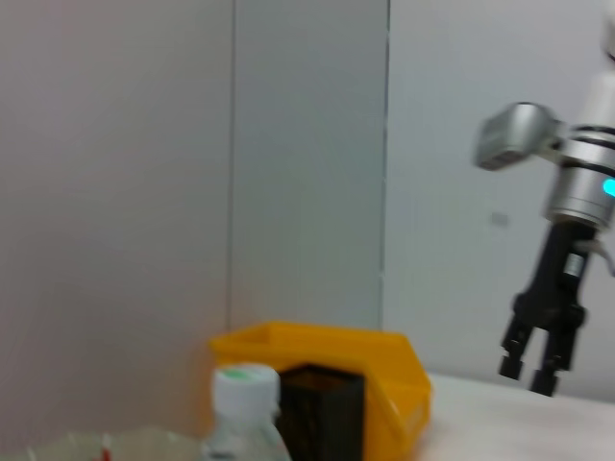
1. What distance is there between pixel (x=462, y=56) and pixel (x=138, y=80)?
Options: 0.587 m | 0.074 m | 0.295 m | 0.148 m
0.587 m
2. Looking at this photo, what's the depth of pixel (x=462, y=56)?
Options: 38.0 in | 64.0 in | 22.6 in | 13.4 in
38.0 in
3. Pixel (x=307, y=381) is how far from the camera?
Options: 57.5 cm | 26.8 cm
57.5 cm
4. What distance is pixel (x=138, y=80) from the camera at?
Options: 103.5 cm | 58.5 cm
58.5 cm
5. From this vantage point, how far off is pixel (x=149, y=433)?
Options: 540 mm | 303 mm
540 mm
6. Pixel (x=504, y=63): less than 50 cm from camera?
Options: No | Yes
No
